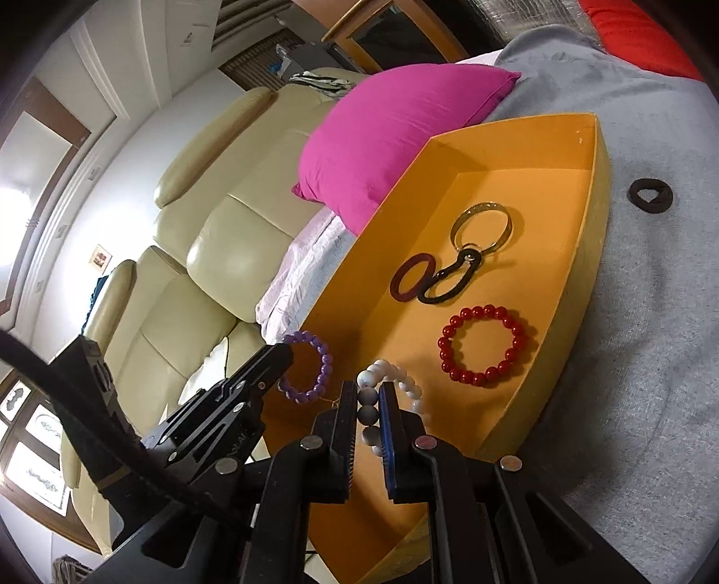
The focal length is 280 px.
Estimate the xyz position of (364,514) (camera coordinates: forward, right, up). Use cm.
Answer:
(16.6, 0.0, -14.5)

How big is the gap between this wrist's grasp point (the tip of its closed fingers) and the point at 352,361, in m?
0.136

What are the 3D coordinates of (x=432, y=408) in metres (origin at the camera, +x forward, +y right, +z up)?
(0.180, 0.047, -0.063)

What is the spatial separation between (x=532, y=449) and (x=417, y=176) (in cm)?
26.8

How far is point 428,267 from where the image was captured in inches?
9.46

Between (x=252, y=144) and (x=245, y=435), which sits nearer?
(x=245, y=435)

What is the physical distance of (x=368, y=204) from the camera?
30.5 cm

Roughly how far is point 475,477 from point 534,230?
194 millimetres

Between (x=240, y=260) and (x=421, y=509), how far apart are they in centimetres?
58.6

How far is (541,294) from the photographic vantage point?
15.9cm

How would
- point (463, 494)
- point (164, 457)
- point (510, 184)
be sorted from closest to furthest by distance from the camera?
1. point (463, 494)
2. point (164, 457)
3. point (510, 184)

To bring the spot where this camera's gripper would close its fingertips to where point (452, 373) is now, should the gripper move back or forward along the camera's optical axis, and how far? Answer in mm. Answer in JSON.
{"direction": "forward", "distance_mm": 46}

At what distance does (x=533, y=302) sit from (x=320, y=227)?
47.3 cm

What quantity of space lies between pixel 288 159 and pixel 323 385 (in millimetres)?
588

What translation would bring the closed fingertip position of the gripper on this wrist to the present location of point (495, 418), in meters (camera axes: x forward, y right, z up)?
(0.015, 0.077, -0.024)

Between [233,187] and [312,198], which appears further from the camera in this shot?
[233,187]

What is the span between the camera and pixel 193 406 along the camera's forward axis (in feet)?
0.514

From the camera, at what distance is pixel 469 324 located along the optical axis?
0.191 m

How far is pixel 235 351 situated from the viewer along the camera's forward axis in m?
0.572

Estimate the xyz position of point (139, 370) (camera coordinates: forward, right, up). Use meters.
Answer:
(0.615, -0.677, -0.162)

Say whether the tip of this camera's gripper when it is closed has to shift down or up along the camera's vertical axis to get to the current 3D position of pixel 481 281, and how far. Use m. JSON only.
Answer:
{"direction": "up", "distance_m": 0.064}

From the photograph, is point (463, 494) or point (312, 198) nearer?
point (463, 494)

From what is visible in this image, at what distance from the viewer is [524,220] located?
0.637ft

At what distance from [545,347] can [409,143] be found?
29.8 centimetres

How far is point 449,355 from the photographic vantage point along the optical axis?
0.610 feet

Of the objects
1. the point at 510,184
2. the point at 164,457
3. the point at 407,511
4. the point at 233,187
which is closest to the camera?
the point at 164,457

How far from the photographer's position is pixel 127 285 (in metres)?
0.670
